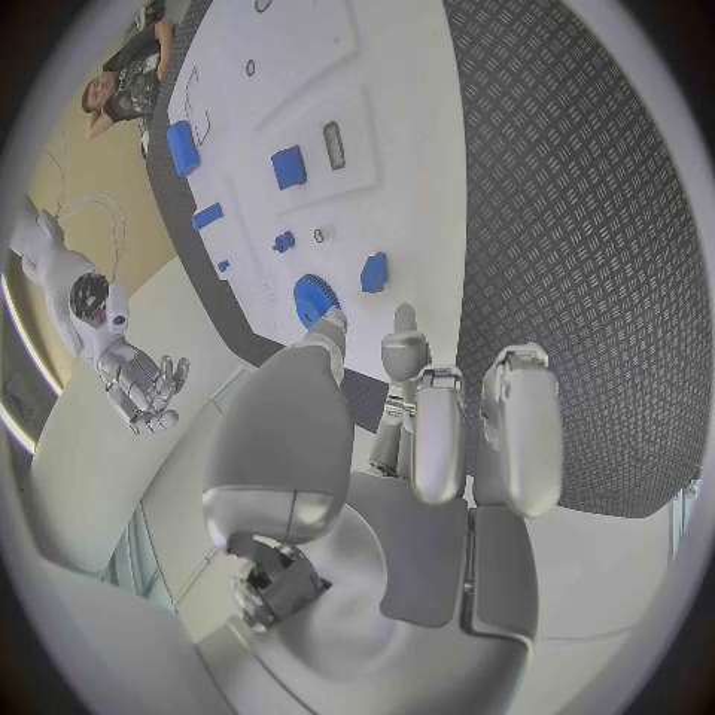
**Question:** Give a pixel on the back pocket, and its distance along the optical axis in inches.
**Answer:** not visible

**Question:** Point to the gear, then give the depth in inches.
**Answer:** [316, 295], 7.0 inches

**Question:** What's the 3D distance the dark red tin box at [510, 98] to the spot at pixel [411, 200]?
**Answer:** not in this picture

